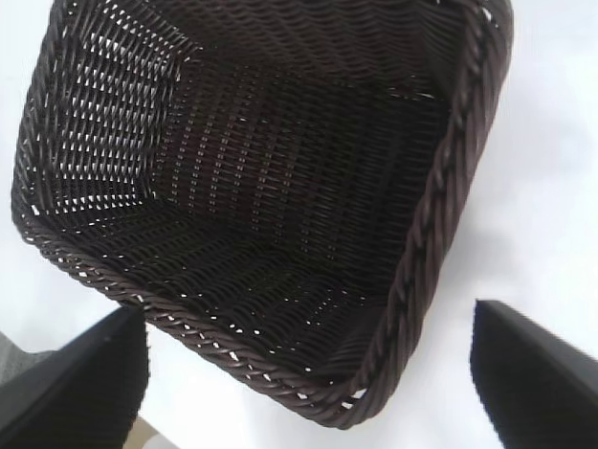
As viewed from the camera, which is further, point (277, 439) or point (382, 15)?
point (277, 439)

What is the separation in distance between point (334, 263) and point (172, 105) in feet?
0.64

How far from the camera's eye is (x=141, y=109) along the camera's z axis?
1.280 ft

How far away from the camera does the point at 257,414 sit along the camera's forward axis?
13.26 inches

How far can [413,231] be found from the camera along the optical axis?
168mm

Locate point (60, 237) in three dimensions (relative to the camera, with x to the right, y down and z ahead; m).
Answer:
(-0.150, 0.008, 0.312)

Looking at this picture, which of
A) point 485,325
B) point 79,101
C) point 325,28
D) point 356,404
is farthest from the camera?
point 79,101

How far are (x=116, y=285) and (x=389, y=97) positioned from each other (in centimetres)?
19.8

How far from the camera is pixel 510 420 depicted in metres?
0.10

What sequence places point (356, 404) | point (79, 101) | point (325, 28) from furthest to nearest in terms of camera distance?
point (79, 101) → point (325, 28) → point (356, 404)

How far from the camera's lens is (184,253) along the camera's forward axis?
317 millimetres

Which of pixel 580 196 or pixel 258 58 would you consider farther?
pixel 258 58

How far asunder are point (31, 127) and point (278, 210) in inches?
7.23

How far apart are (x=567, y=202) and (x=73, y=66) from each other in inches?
12.90

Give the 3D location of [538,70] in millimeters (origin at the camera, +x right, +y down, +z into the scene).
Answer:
(125, -81, 257)

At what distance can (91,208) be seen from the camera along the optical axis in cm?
36.5

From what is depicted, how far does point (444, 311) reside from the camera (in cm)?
26.6

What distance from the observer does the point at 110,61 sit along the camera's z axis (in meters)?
0.36

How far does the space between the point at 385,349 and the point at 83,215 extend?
26.1cm

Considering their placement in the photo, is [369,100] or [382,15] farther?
[369,100]

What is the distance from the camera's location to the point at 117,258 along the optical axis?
297 mm

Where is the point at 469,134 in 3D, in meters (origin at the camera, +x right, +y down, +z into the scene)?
(0.056, -0.030, 0.162)

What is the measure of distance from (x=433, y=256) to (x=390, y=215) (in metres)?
0.14
